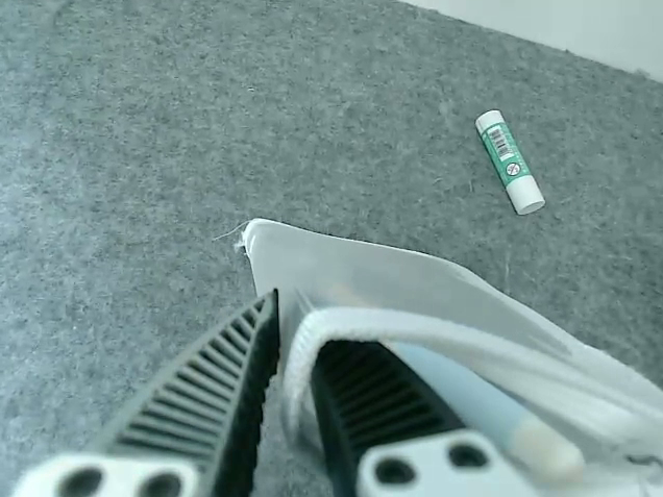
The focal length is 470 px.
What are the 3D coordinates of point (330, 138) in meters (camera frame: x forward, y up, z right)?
(0.386, 0.091, 0.000)

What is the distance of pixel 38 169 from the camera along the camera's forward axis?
33.1 cm

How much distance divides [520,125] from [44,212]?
1.296 ft

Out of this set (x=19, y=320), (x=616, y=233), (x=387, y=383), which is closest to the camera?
(x=387, y=383)

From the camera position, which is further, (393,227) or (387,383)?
(393,227)

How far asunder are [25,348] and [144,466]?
0.844 feet

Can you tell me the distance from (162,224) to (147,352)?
0.09 m

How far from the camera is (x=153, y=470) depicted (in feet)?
0.23

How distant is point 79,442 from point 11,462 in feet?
0.12

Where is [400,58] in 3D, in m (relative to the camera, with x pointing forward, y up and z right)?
(0.444, 0.178, 0.065)

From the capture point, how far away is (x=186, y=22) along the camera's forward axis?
41.5 cm

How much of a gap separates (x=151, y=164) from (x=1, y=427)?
190mm

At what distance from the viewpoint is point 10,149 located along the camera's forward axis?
1.097ft

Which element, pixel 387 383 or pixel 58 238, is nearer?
pixel 387 383

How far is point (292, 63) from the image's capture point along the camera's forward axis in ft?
1.36

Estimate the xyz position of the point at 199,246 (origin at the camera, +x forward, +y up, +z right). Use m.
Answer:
(0.324, 0.001, -0.091)

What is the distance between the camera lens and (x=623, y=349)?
0.35 metres

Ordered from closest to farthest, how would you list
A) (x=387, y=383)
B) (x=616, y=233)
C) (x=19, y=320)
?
(x=387, y=383) < (x=19, y=320) < (x=616, y=233)

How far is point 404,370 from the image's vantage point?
0.322 ft

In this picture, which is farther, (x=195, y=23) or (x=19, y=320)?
(x=195, y=23)

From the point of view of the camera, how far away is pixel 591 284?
0.37 m

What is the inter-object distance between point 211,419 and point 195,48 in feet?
1.27

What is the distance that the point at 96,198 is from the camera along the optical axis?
328mm
